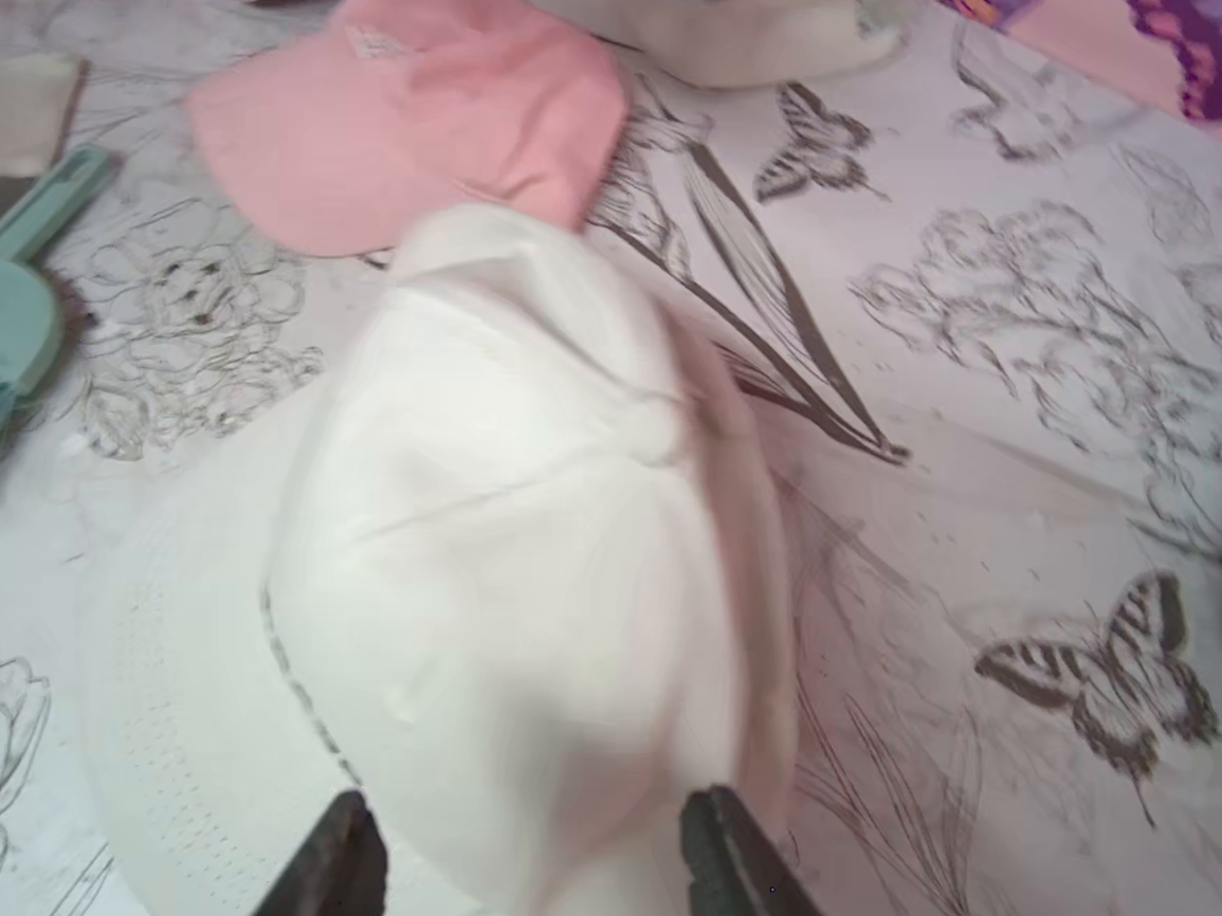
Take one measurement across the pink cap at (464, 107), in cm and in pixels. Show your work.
Real size ≈ 19.6 cm
Edges: (264, 232), (583, 34)
Apparent size = √((583 - 264)² + (232 - 34)²) = 375 px
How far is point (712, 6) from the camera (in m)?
0.39
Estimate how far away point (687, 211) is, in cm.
36.6
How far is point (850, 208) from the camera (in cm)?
36.6
